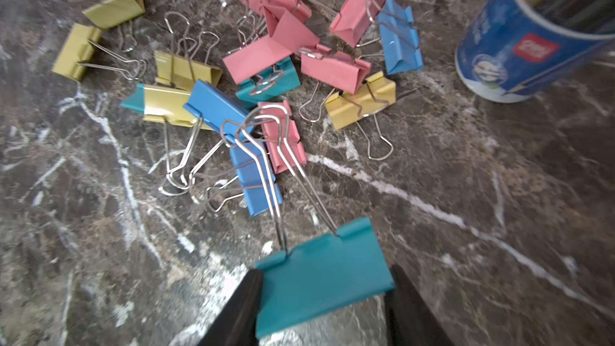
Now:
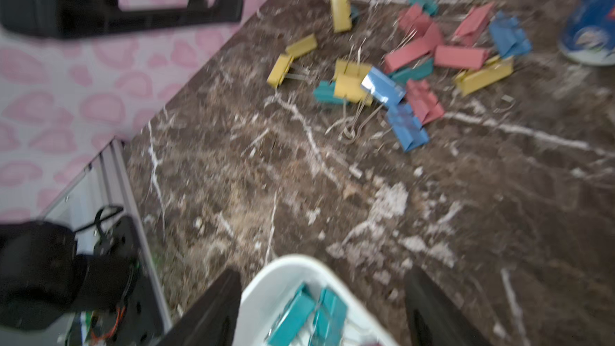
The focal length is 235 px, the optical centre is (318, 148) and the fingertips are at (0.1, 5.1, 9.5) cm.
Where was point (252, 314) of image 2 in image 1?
out of view
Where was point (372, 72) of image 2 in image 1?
[202, 87]
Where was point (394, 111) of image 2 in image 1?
[239, 152]
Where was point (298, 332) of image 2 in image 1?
out of view
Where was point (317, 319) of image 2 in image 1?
out of view
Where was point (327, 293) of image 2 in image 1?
out of view
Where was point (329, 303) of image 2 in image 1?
out of view
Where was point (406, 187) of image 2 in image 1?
[249, 272]
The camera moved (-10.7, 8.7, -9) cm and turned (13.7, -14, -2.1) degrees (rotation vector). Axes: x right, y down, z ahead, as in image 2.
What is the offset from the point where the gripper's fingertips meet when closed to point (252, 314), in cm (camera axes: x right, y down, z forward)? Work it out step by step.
Same point in image 1: out of view, so can't triangulate
Depth by eye ≈ 20.8 cm
Right of the camera ≈ -5.8 cm
Down from the camera ≈ 13.8 cm
Offset = (right, down, depth) - fingertips = (-5.8, 13.8, 20.8) - (0.1, 5.1, 9.5) = (-5.9, 8.7, 11.3) cm
If I closed now, would that point be between the fingertips? no
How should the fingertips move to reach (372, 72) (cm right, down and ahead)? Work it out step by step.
Same point in image 1: (202, 87)
Lens distortion: small
With the camera's turn undone = (202, 87) rotated by (-13.7, 14, 2.1) degrees = (271, 145)
Shift in x = 271 - 372 = -101 px
Pixels from centre = 271 - 318 = -47 px
Depth = (focal length × move right - pixels from centre × move ahead) / shift = (235 × (-10.7) - (-47) × (-9)) / (-101) = (-2514.5 - 423) / (-101) = -2937.5 / (-101) = 29.1 cm
Right of the camera ≈ 6.7 cm
Down from the camera ≈ -8.7 cm
Offset = (right, down, depth) - fingertips = (6.7, -8.7, 29.1) - (0.1, 5.1, 9.5) = (6.6, -13.8, 19.6) cm
If I closed now, would that point be between the fingertips? no
